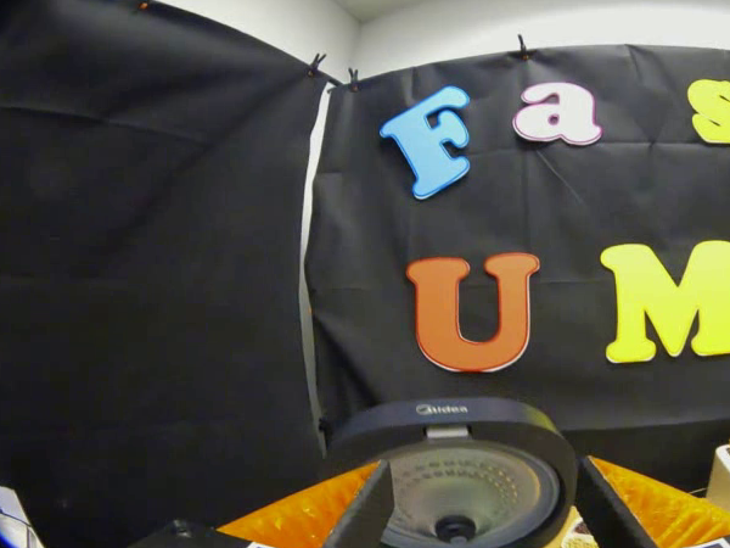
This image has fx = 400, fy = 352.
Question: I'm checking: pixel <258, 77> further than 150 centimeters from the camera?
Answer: nope

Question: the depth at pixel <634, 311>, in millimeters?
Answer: 652 millimeters from the camera.

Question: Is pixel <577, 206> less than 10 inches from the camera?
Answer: nope

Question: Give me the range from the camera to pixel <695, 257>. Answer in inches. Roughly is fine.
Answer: Looks like 23 inches.

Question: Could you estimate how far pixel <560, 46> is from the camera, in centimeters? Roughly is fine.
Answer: That's 83 centimeters.

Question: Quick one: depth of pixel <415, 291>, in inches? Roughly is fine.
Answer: I'd estimate 35 inches.

